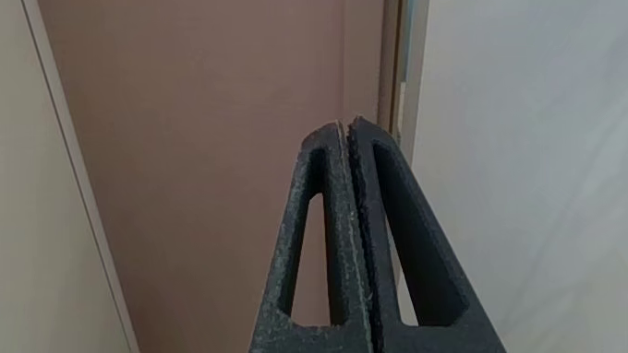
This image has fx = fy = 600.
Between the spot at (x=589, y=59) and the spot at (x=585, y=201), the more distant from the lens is the spot at (x=585, y=201).
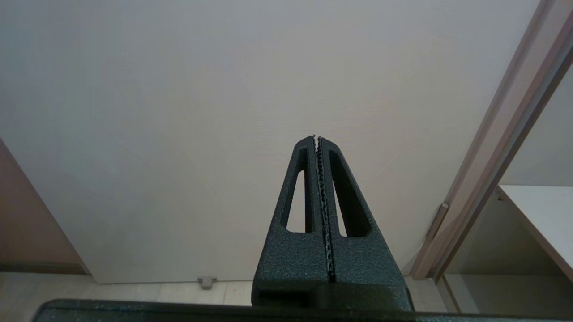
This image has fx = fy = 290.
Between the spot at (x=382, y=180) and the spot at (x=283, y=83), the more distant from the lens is the spot at (x=382, y=180).
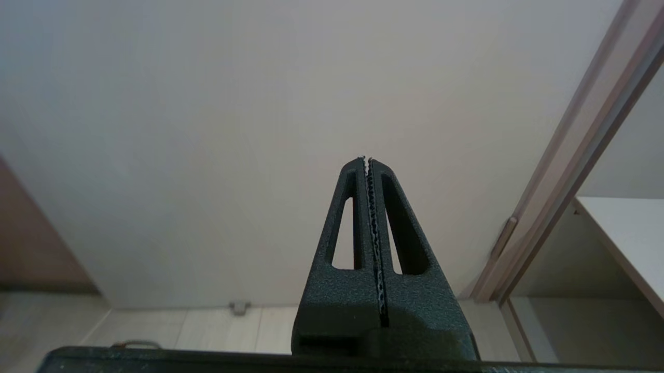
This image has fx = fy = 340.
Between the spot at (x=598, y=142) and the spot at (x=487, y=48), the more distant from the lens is the spot at (x=598, y=142).
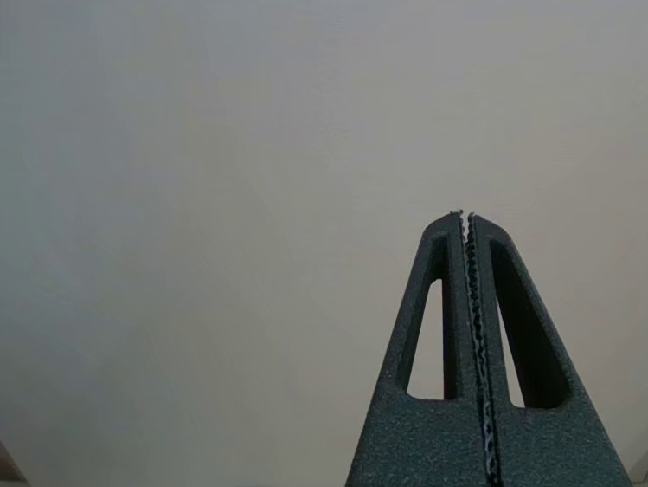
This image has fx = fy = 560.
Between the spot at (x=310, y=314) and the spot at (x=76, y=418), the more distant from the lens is the spot at (x=76, y=418).
